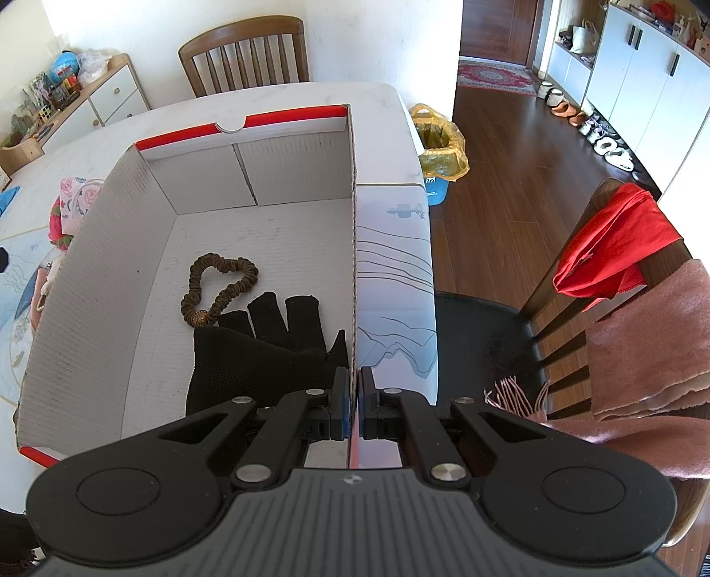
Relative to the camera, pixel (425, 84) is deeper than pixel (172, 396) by 0.82 m.
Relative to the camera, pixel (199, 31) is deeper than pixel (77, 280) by 0.63 m.
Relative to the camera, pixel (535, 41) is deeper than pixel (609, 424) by 1.54 m.
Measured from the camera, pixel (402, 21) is 0.82 m away.
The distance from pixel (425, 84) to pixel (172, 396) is 1.27 m.
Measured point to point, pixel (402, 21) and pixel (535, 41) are 2.06 m apart.
